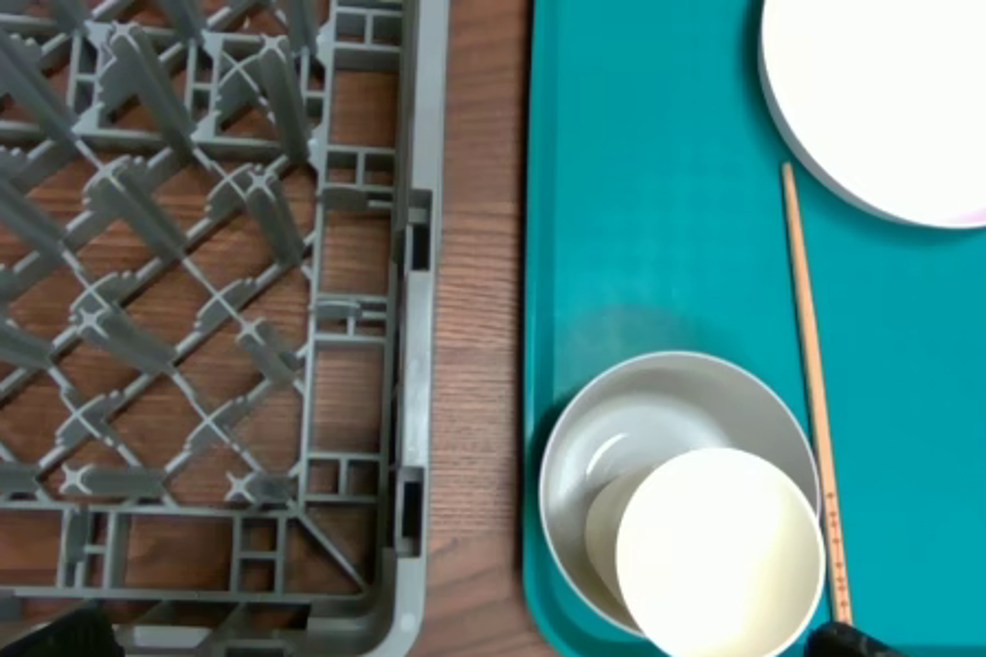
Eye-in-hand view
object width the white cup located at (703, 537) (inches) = 3.0
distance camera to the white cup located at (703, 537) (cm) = 25.0
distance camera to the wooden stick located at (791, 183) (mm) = 364
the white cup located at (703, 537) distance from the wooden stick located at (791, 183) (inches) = 8.4
